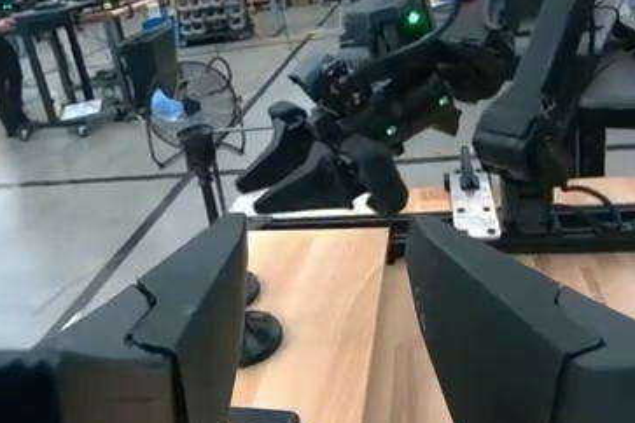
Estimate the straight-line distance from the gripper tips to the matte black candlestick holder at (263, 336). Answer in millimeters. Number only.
422
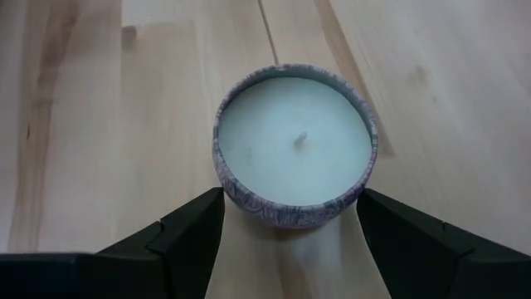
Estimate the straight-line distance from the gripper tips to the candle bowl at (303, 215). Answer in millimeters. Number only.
22
